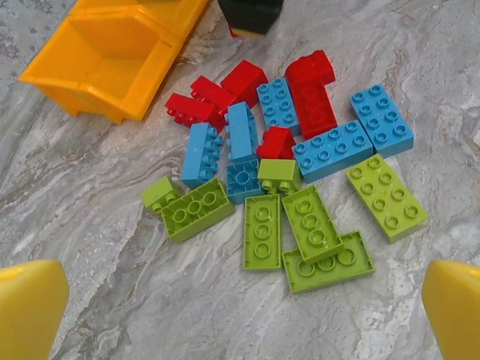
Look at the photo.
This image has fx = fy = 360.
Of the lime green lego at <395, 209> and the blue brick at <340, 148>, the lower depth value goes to the lime green lego.
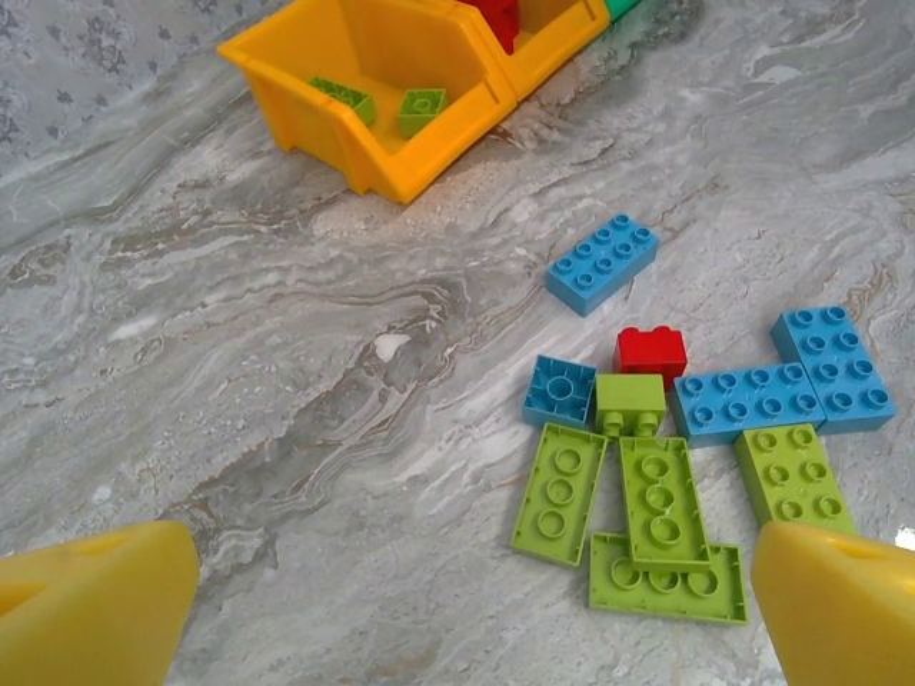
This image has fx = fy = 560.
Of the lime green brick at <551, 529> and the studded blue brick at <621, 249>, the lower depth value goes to the lime green brick.
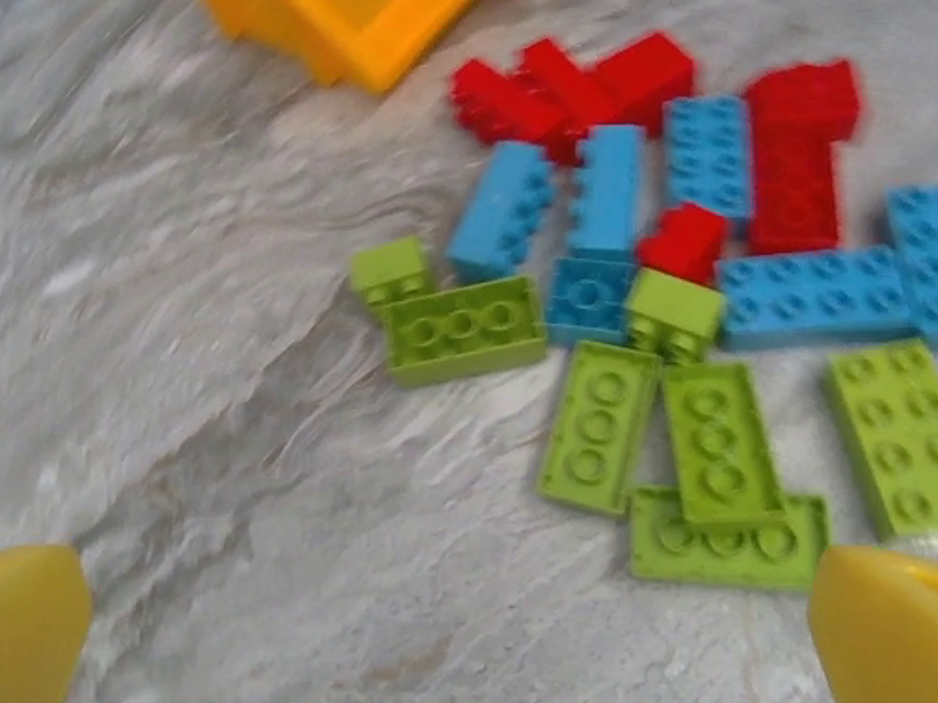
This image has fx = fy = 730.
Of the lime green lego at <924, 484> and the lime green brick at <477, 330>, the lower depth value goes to the lime green lego.
